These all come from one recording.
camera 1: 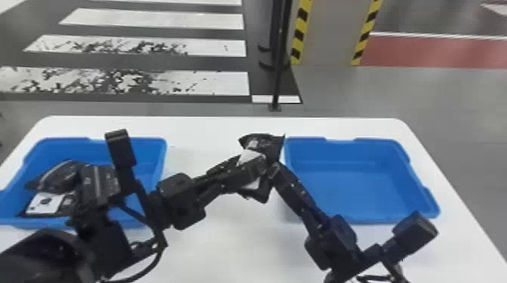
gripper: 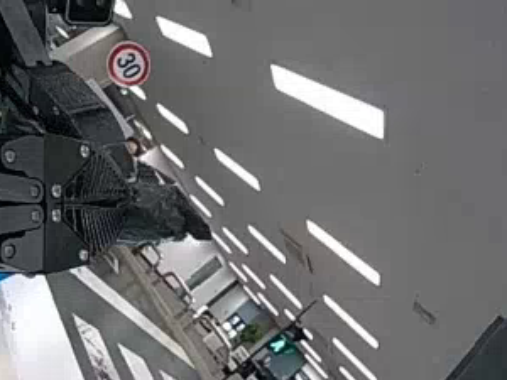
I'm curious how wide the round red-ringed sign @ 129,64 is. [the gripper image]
Measured across, the round red-ringed sign @ 129,64 comes to 0.43 m.
